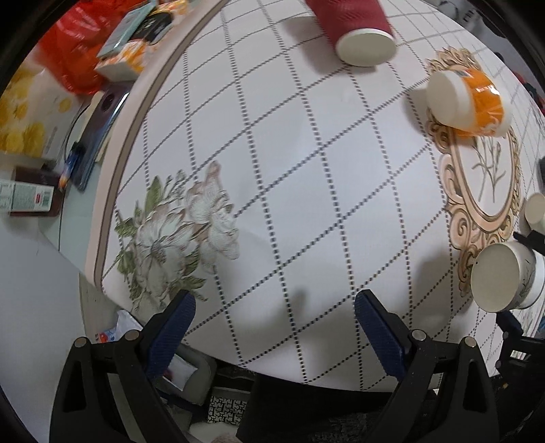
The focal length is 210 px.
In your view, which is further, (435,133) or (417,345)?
(435,133)

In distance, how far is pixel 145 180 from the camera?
0.599 feet

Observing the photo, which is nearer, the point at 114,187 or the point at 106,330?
the point at 114,187

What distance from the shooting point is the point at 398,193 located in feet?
0.516

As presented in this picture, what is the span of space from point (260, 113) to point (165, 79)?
14.2cm

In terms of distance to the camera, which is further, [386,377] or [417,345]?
[386,377]

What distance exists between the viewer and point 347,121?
15.9 cm

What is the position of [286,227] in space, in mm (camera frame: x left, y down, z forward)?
(-10, -3, 169)

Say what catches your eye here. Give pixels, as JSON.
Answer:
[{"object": "orange-and-white cup", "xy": [469, 99]}, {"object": "red ribbed cup", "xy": [354, 30]}, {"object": "red bag", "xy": [68, 57]}]

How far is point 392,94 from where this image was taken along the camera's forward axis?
0.499ft

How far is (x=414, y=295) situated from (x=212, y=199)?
20.6cm

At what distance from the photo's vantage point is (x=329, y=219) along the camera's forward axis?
16.5 centimetres

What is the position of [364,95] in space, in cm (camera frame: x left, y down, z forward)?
(-8.7, -13.0, 15.6)

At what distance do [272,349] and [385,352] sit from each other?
12.8 centimetres

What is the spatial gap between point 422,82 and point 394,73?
0.039 m

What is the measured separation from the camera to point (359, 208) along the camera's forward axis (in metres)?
0.162

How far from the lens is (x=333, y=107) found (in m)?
0.160

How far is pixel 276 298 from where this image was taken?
0.171 meters
